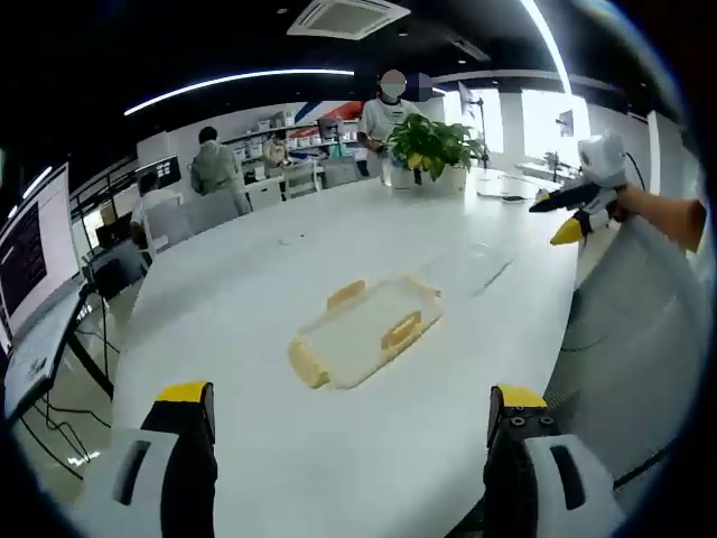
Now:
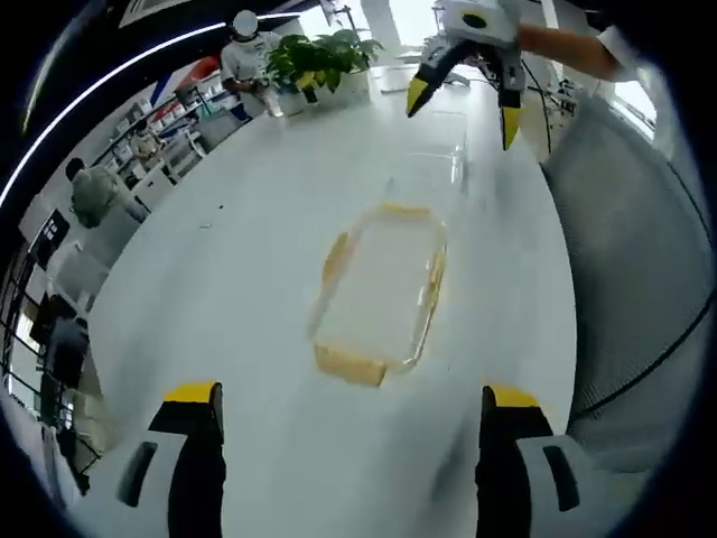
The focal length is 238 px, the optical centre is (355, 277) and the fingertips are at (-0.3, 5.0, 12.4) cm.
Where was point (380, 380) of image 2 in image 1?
[319, 384]
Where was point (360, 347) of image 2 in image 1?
[320, 355]
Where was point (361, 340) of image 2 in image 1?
[325, 352]
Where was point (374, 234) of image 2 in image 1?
[387, 294]
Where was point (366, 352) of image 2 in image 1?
[321, 360]
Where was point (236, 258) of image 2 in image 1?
[290, 271]
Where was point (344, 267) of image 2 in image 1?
[352, 306]
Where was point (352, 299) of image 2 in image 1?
[339, 327]
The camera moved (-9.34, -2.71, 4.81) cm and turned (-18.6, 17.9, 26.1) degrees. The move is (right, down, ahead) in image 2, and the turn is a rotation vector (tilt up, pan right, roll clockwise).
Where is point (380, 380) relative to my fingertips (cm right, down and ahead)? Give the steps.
Match in image 1: (319, 384)
Lens distortion: small
Without the rotation = (319, 384) rotated by (18.6, -17.9, -26.1) degrees = (281, 327)
Disparity in x = 281 − 380 = -99 px
Pixels from centre = 281 − 355 = -74 px
Depth = (focal length × move right − pixels from centre × move ahead) / disparity = (238 × (-9.34) − (-74) × 4.81) / (-99) = (-2222.92 − (-355.94)) / (-99) = -1866.98 / (-99) = 18.9 cm
Right of the camera ≈ 2.1 cm
Down from the camera ≈ 8.8 cm
Offset = (right, down, depth) − fingertips = (2.1, 8.8, 18.9) − (-0.3, 5.0, 12.4) = (2.4, 3.8, 6.5) cm
Is that point where the fingertips would close? no
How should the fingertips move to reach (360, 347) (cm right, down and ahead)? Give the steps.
Match in image 1: (320, 355)
Lens distortion: small
Without the rotation = (320, 355) rotated by (18.6, -17.9, -26.1) degrees = (267, 304)
Disparity in x = 267 − 360 = -93 px
Pixels from centre = 267 − 355 = -88 px
Depth = (focal length × move right − pixels from centre × move ahead) / disparity = (238 × (-9.34) − (-88) × 4.81) / (-93) = (-2222.92 − (-423.28)) / (-93) = -1799.64 / (-93) = 19.4 cm
Right of the camera ≈ 0.4 cm
Down from the camera ≈ 5.9 cm
Offset = (right, down, depth) − fingertips = (0.4, 5.9, 19.4) − (-0.3, 5.0, 12.4) = (0.7, 0.9, 7.0) cm
Is that point where the fingertips would close? no
